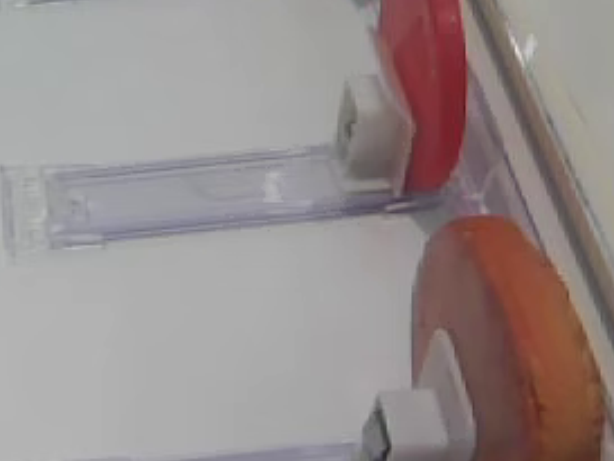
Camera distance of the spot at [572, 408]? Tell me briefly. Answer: 26.0 cm from the camera.
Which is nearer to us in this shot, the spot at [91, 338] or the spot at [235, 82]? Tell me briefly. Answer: Should be the spot at [91, 338].
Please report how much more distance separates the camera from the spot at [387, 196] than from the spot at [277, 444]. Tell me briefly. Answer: Around 6.9 cm deeper.
